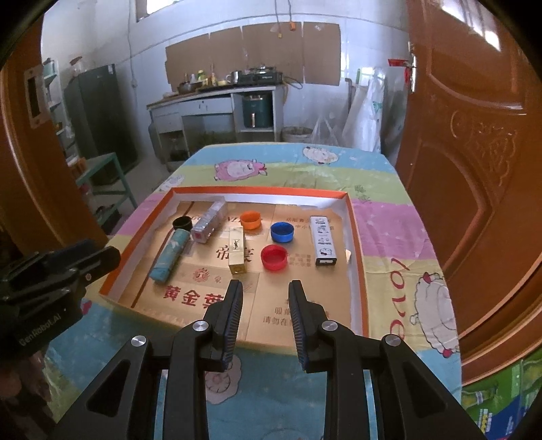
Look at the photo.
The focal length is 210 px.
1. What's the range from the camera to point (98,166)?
Around 104.4 centimeters
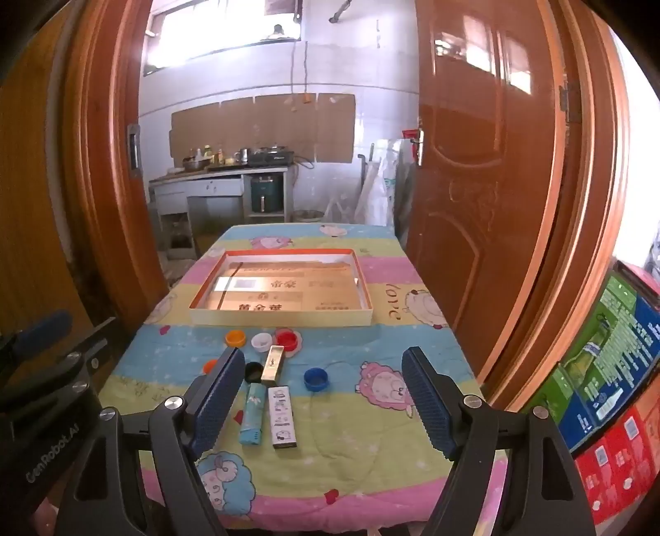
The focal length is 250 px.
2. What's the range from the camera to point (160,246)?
Around 211.0 centimeters
